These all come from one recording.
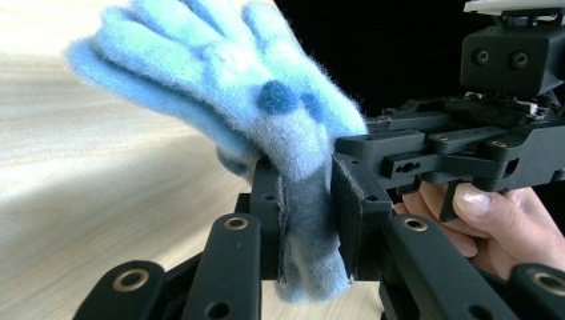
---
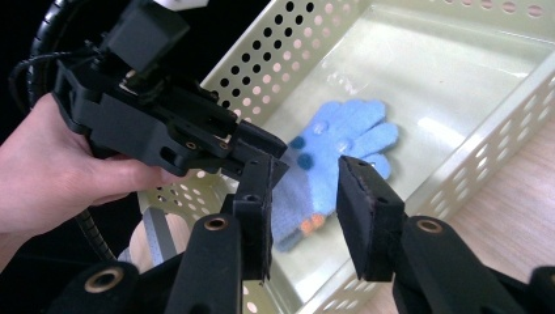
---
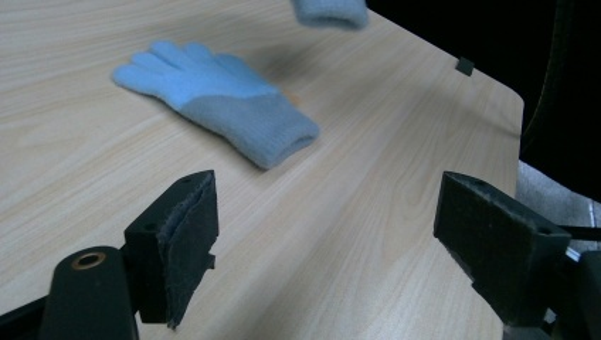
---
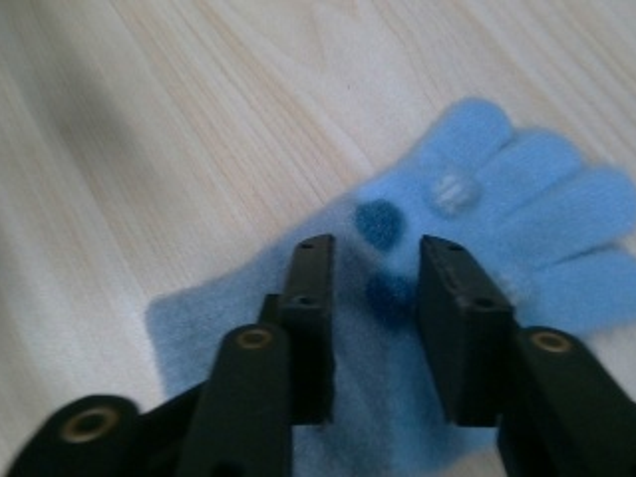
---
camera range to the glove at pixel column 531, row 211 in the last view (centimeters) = 12
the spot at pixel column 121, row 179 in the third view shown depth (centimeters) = 15
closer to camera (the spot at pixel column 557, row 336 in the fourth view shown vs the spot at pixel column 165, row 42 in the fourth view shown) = spot at pixel column 557, row 336 in the fourth view shown
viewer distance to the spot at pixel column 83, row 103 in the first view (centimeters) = 17
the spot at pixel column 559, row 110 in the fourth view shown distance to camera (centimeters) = 14
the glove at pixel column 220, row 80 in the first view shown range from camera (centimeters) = 9
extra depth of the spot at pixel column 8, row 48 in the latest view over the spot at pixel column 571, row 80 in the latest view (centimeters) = 3
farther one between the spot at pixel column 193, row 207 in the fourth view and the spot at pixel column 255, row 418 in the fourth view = spot at pixel column 193, row 207 in the fourth view
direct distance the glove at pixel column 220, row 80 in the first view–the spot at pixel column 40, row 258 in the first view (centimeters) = 12
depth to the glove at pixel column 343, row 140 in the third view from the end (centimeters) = 22
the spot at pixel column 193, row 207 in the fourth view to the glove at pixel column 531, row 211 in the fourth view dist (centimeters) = 11
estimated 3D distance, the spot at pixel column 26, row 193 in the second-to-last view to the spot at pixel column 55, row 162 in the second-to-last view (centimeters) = 2
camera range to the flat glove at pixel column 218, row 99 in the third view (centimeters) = 19
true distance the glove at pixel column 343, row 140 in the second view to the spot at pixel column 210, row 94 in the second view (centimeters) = 11
